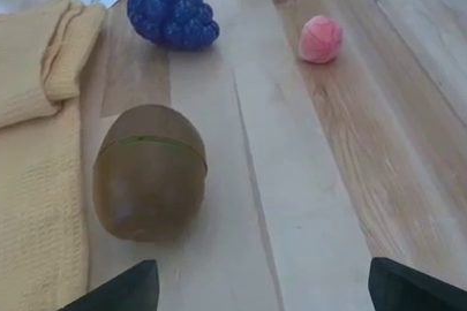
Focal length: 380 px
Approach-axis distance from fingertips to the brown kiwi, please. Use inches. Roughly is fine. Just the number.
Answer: 2
